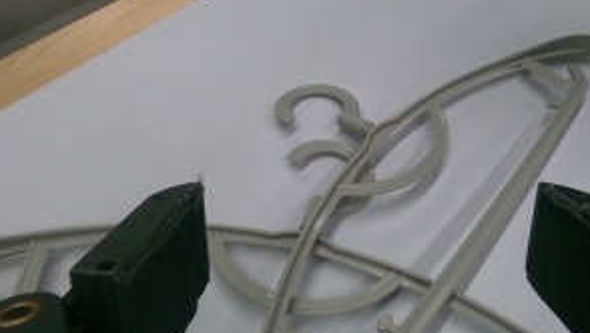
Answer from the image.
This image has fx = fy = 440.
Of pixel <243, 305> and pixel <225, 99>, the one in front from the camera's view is pixel <243, 305>.
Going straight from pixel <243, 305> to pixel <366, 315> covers 0.07 m.
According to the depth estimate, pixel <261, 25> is 0.42 m from the camera.
